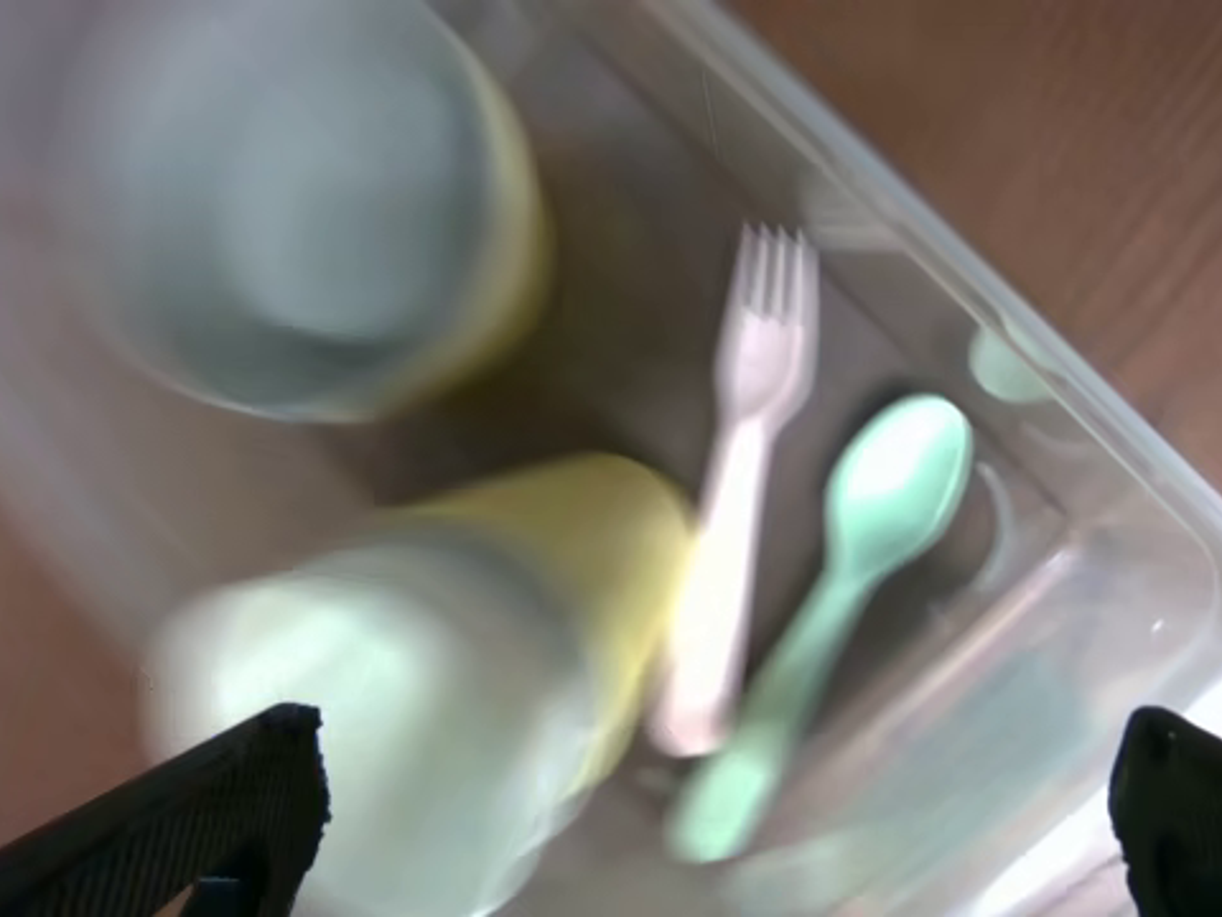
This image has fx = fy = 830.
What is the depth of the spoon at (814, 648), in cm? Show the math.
Real span ≈ 16.4 cm
Edges: (710, 858), (940, 398)
Span in the image = √((940 − 710)² + (858 − 398)²) = 514 px
Depth = focal length × real span / span in the image = 830 × 16.4 / 514 = 26.5 cm
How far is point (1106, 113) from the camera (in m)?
0.238
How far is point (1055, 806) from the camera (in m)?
0.248
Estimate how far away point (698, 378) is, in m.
0.263
